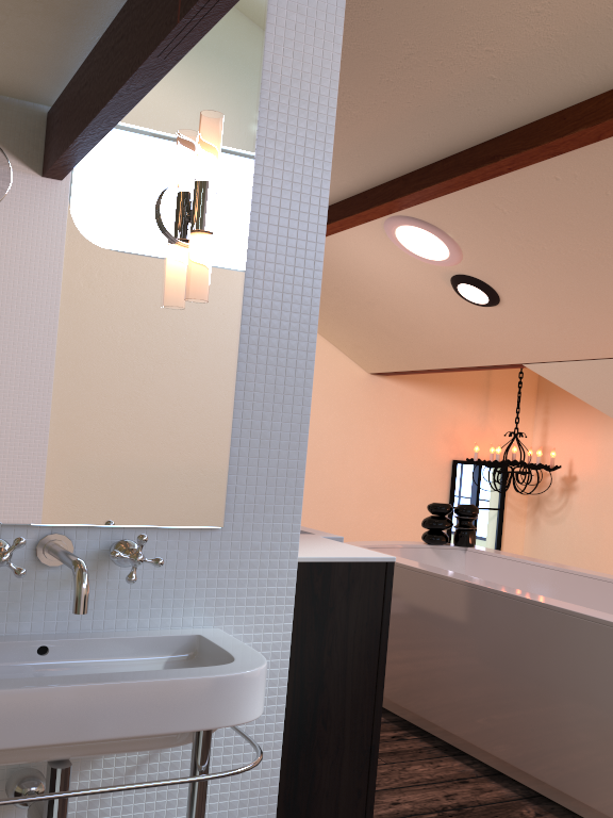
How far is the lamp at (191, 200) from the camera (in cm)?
167.2
